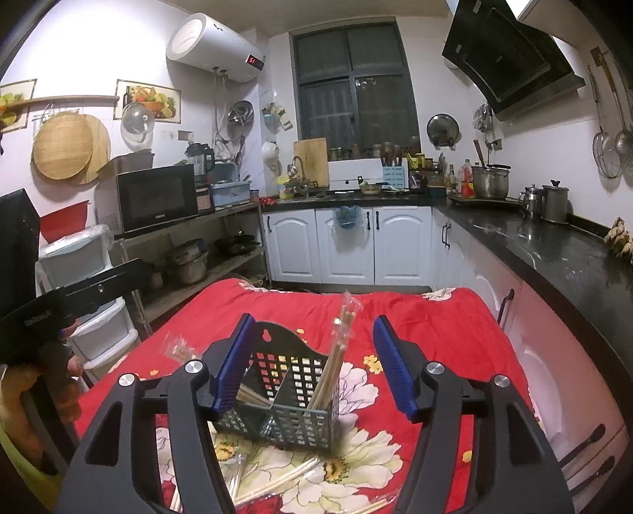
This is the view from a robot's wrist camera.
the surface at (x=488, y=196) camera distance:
3.3 ft
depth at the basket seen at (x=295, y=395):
0.9 ft
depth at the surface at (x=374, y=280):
5.9 ft
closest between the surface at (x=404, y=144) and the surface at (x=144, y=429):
the surface at (x=144, y=429)
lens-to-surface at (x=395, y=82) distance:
5.9 ft
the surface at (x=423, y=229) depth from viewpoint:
5.1 ft
